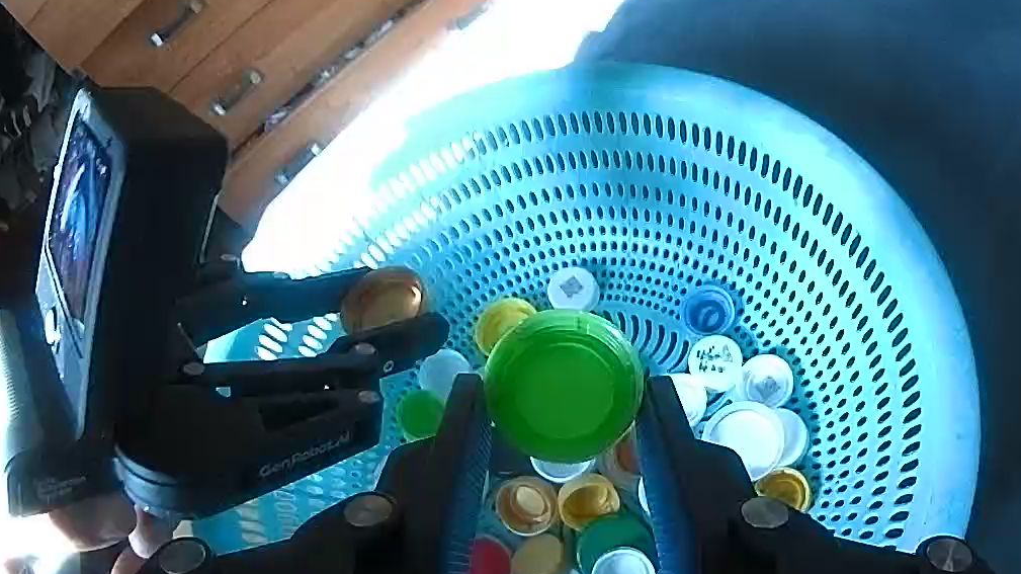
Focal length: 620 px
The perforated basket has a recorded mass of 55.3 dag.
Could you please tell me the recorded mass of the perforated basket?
The recorded mass of the perforated basket is 55.3 dag.

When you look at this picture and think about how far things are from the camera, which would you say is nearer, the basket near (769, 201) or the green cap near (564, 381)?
green cap

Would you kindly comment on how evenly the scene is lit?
The lighting is uneven, with a very bright, overexposed patch at the upper left and a dark area at the upper right.

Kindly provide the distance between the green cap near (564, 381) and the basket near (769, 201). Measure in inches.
8.1

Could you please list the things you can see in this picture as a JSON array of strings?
["perforated basket", "assorted plastic caps", "black grippers", "device with a screen", "wooden drawers with metal handles", "part of a person's hand"]

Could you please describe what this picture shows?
Two black grippers each hold a plastic lid, one green and one brownish-gold, over a light blue perforated basket containing caps of various colours, with wooden drawers in the background.

